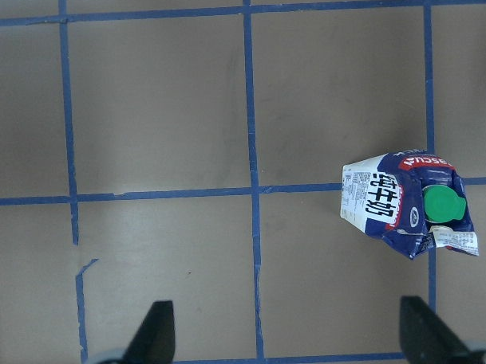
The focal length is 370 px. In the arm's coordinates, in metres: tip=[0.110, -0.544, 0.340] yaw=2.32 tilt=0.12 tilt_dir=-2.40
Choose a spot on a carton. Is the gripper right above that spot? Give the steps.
Carton: at (403, 205)
Going straight down, the gripper lands at: (266, 217)
Offset right in the picture ≈ 0.124 m
Offset up in the picture ≈ 0.027 m
Picture right, in the arm's axes = (cos(yaw), sin(yaw)) = (cos(2.32), sin(2.32)) = (-0.681, 0.732)
Picture up, in the arm's axes = (-sin(yaw), cos(yaw)) = (-0.732, -0.681)
Move = offset right × picture right + offset up × picture up = 0.124 × (-0.681, 0.732) + 0.027 × (-0.732, -0.681) = (-0.104, 0.072) m
Target = tip + move = (0.110, -0.544) + (-0.104, 0.072) = (0.006, -0.472) m
Length of the move = √((-0.104)² + 0.072²) = 0.126 m
Lined up (within 0.02 m)? 0.126 ≥ 0.02, so no
